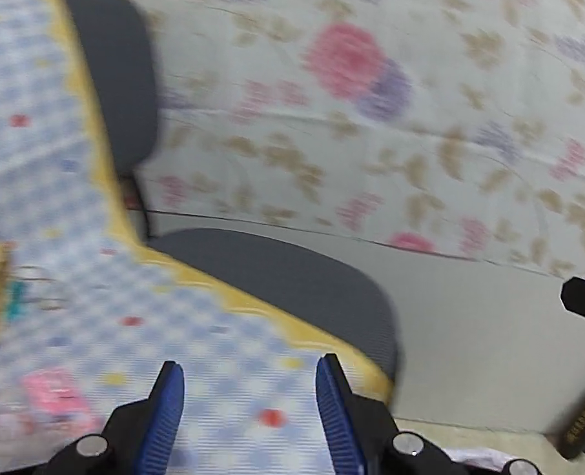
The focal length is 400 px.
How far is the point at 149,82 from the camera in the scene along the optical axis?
1.578ft

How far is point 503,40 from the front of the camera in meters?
0.46

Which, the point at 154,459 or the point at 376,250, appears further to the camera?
the point at 376,250

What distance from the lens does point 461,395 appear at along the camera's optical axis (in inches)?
28.66

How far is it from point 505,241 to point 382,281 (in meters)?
0.22

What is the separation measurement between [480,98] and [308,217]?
327 mm

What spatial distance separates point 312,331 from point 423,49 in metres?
0.41

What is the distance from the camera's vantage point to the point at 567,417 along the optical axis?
27.53 inches

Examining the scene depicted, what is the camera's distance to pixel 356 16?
49.0 centimetres

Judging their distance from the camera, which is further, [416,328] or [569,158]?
[416,328]

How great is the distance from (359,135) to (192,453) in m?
0.48

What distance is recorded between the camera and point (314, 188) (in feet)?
2.01

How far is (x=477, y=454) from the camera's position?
0.42m

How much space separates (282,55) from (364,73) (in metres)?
0.12

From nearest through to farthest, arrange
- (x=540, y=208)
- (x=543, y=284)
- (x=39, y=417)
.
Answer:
1. (x=39, y=417)
2. (x=540, y=208)
3. (x=543, y=284)

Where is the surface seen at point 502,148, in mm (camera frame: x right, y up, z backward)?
(313, 136, -524)

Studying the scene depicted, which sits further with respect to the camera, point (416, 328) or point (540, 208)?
point (416, 328)

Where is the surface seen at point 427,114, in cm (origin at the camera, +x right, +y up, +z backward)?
(19.6, 17.7, -53.0)

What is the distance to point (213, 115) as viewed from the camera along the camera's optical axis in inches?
23.34

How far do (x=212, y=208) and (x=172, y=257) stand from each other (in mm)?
229

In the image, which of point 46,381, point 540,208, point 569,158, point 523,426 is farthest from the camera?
point 523,426

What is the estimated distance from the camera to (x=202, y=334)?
326mm

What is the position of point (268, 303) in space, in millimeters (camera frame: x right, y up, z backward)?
(-22, -61, -365)
